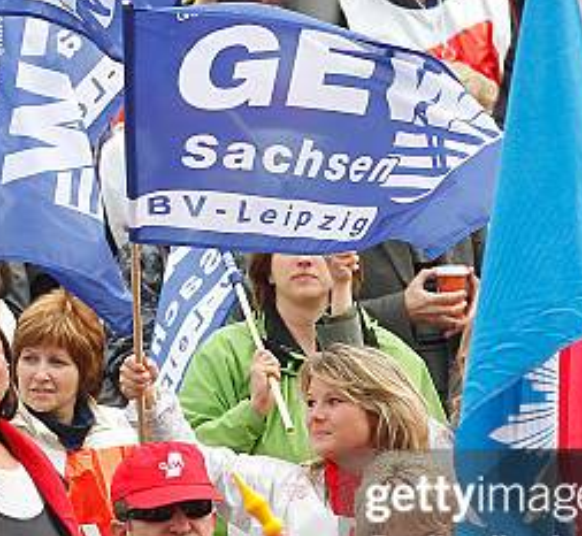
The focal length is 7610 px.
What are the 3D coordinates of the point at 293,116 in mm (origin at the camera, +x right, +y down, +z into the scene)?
(6, -366, 18362)

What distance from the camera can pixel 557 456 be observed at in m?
16.8

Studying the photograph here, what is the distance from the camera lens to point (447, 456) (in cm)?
1821

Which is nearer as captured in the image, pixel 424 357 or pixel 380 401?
pixel 380 401

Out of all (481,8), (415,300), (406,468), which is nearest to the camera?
(406,468)

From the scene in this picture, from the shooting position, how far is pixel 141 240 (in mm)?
18138

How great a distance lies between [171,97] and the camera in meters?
18.2

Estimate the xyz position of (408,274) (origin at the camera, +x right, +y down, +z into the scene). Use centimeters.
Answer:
(34, 2, 2232)

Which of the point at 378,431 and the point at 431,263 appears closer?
the point at 378,431

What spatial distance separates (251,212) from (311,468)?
835 mm

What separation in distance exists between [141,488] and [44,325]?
3886 mm

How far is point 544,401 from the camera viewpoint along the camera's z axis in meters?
16.4

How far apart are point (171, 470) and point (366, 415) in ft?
5.35

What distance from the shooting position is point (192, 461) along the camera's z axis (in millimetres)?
16809

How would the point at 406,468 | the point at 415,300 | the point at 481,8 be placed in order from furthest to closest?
the point at 481,8 > the point at 415,300 > the point at 406,468

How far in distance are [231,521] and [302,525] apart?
41.2 inches

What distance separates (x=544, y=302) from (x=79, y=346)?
4.47m

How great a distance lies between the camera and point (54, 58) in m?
20.9

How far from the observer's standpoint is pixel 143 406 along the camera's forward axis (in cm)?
1878

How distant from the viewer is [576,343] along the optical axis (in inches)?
694

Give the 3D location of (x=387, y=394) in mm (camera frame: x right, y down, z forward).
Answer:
(232, 304, 18283)

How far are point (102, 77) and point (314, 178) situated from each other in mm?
2702
